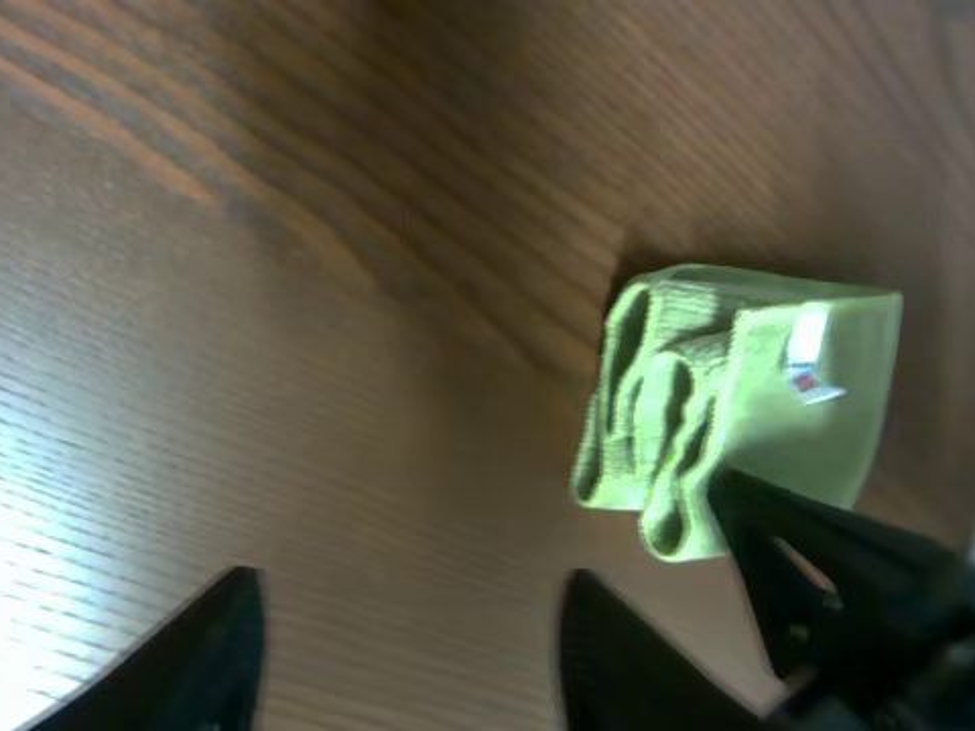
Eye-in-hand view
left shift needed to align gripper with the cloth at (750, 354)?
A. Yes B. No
B
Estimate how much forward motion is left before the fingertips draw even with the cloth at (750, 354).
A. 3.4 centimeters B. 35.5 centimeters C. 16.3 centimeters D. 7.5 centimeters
C
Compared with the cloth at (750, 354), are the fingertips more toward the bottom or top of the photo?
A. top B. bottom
B
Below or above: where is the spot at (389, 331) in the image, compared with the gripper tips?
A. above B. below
A
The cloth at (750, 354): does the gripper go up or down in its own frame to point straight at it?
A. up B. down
B
